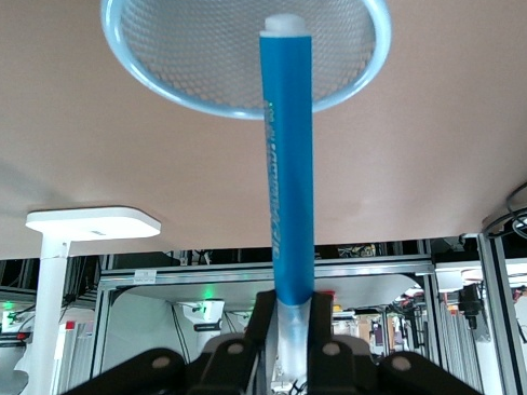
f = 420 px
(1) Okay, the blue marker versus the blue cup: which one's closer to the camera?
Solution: the blue marker
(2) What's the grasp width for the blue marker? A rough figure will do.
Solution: 14 mm
